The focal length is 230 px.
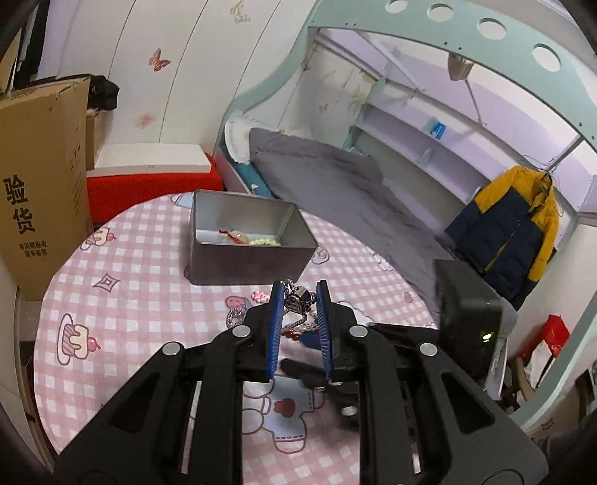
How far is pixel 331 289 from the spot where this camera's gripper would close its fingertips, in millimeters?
199

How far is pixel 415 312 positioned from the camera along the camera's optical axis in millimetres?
349

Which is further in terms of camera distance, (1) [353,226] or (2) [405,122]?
(2) [405,122]

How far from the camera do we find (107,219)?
2.791 feet

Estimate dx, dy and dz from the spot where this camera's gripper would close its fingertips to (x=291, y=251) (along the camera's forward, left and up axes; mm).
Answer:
(125, 8, 11)

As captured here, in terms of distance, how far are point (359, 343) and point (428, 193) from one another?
1.717 m

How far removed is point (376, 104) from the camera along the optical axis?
1.710 metres

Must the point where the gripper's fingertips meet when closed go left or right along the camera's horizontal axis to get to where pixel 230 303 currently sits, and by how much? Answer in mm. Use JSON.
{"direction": "left", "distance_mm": 76}

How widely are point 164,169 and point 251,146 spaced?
1.611 feet

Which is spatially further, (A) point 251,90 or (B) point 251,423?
(A) point 251,90

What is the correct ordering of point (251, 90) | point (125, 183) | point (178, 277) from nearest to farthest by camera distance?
point (178, 277) → point (125, 183) → point (251, 90)

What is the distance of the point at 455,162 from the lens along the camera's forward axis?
1.283 m

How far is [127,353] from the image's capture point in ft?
0.458

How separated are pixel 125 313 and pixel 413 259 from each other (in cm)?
101.4

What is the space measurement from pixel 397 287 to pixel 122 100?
1.427 meters

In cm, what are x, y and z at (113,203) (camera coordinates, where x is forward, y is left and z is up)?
(83.1, 89.0, 12.4)

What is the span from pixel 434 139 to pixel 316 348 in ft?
5.546

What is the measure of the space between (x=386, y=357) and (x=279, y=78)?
1.540 metres

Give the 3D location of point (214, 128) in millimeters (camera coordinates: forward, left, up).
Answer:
(1271, 531, 628)

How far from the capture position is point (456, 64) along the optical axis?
552 mm

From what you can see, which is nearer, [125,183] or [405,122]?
[125,183]

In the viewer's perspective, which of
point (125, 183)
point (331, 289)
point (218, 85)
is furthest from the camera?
point (218, 85)

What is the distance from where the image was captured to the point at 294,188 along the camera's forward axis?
1020 millimetres

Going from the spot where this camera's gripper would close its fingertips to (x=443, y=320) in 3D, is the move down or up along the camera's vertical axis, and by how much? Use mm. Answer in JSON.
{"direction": "down", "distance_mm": 25}

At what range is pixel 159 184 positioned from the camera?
0.948m

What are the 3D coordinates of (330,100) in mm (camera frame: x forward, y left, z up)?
(1567, -235, 993)

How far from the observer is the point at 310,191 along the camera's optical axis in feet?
3.439
